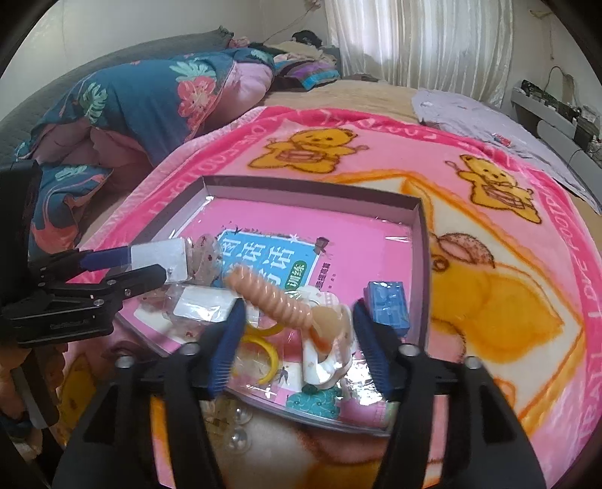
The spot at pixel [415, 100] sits 29.9 in from the camera.
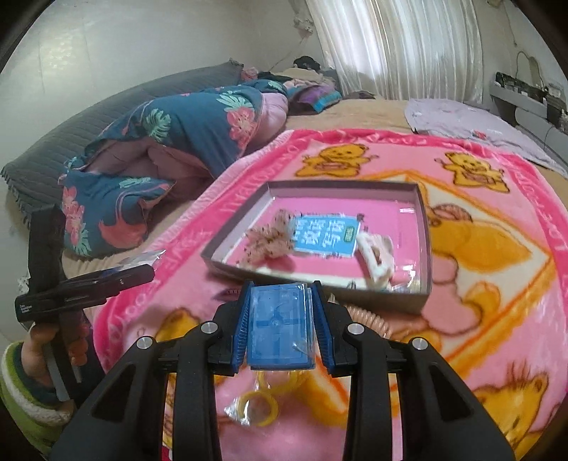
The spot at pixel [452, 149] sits 17.9 in from the camera.
